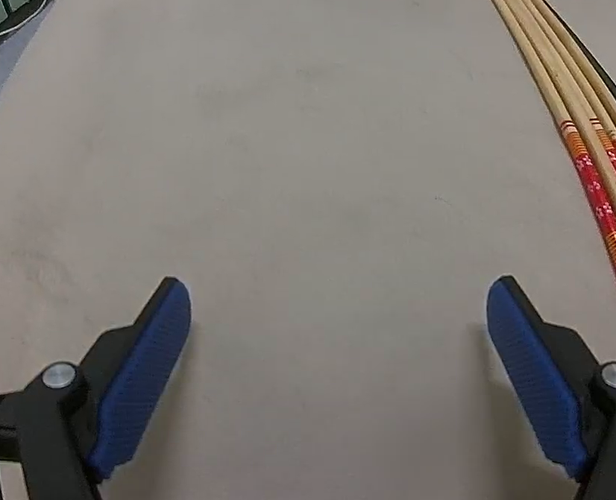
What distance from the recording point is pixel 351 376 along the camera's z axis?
4.87 inches

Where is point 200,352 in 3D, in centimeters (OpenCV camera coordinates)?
(-3.1, 3.0, 12.8)

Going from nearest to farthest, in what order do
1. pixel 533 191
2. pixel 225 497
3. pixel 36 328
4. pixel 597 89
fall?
pixel 225 497
pixel 36 328
pixel 533 191
pixel 597 89

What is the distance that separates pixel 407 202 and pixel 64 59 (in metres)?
0.187

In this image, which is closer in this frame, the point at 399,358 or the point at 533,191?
the point at 399,358

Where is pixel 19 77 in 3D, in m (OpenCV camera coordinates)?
(-0.156, -0.083, 0.195)

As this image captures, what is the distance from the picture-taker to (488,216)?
0.481 feet

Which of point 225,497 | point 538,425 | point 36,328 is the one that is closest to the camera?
point 538,425

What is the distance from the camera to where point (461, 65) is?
186 mm

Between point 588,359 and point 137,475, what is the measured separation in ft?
0.376

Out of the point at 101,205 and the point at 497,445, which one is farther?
the point at 101,205

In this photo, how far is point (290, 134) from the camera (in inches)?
6.57

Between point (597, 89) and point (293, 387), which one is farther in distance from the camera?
point (597, 89)

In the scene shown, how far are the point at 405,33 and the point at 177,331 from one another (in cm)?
16.9

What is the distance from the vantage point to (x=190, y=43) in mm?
198

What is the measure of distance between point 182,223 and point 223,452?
7.5 centimetres

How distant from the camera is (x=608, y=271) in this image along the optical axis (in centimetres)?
13.4

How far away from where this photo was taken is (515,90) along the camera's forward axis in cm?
17.7

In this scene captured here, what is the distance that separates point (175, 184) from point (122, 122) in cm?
4.4

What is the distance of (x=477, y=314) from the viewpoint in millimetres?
130

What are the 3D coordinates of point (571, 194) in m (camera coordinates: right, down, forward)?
(0.098, -0.017, 0.150)

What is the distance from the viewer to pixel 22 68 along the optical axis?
0.651 feet

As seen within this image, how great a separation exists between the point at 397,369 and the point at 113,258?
9.6cm
